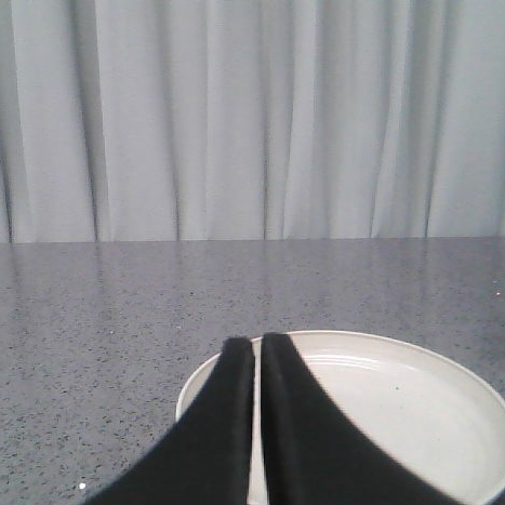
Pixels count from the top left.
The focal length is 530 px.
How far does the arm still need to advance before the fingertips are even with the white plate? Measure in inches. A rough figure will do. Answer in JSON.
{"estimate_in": 7}
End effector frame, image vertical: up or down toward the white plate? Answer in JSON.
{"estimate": "down"}
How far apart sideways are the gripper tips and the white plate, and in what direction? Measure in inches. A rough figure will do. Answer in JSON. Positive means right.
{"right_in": 4}
